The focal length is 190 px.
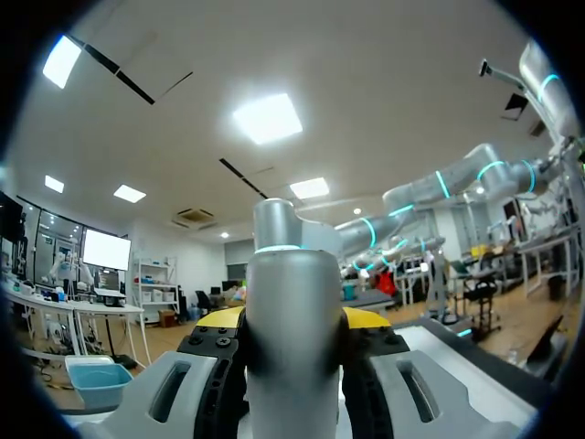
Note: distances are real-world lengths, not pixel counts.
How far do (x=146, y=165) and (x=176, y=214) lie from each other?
193.0 cm

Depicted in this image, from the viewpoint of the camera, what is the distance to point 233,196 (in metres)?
3.471

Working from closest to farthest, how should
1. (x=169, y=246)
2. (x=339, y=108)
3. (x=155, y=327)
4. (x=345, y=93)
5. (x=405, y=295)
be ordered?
(x=345, y=93), (x=339, y=108), (x=155, y=327), (x=405, y=295), (x=169, y=246)

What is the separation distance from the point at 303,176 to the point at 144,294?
4.146 meters

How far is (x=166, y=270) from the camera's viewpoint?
4186 mm

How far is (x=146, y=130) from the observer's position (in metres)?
1.534

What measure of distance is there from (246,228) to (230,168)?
8.485 ft

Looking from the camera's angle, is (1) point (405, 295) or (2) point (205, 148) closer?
(2) point (205, 148)

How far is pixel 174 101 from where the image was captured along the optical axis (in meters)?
1.325

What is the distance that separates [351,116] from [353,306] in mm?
1984

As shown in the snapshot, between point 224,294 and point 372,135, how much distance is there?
5.082m

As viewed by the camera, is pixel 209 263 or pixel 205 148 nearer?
pixel 205 148

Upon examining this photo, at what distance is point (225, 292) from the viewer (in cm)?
504.0

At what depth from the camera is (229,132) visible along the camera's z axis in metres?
1.963

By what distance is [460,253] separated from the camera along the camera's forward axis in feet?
13.376

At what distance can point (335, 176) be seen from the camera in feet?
10.415

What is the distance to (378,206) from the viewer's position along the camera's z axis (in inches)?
173.96

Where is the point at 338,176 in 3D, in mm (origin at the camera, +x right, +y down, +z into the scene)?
(710, -862, 3183)

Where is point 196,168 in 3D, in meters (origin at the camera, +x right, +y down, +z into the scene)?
(-1.486, -0.851, 2.488)

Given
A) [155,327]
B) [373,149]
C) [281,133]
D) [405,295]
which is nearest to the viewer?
[281,133]

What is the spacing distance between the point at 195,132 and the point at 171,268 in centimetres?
390.0

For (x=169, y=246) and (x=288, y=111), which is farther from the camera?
(x=169, y=246)

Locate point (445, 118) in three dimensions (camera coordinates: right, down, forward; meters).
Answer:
(1.971, -1.436, 1.693)
